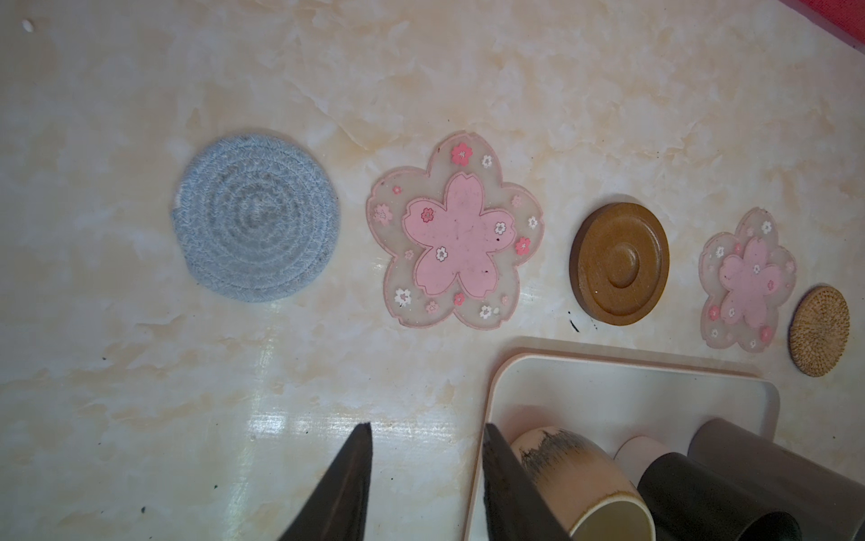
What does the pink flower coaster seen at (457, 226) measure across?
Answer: That'd be about 14 centimetres.
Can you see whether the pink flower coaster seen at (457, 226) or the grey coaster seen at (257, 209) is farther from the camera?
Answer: The pink flower coaster is more distant.
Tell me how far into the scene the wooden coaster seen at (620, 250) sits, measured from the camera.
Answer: Maybe 29 centimetres.
